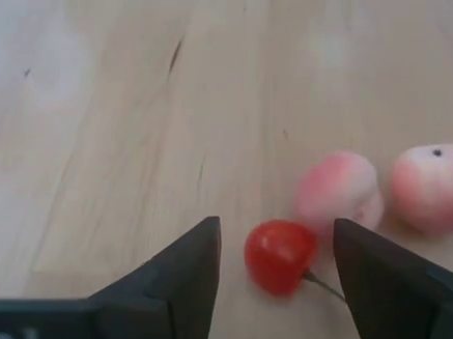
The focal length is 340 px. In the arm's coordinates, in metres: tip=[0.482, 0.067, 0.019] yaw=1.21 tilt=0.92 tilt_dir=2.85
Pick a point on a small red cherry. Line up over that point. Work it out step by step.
Small red cherry: pixel (279, 255)
Spot straight below the gripper: (275, 247)
Gap right in the image ≈ 0.001 m
Gap up in the image ≈ -0.002 m
Image right, in the arm's axes = (cos(yaw), sin(yaw)) = (cos(1.21), sin(1.21)) = (0.353, 0.936)
Image up, in the arm's axes = (-sin(yaw), cos(yaw)) = (-0.936, 0.353)
Move = gap right × image right + gap up × image up = 0.001 × (0.353, 0.936) + (-0.002) × (-0.936, 0.353) = (0.002, 0.000) m
New position = tip + move = (0.482, 0.067) + (0.002, 0.000) = (0.484, 0.067) m
Length of the move = √(0.002² + 0.000²) = 0.002 m
Lined up before moving (within 0.02 m)? 0.002 < 0.02, so yes
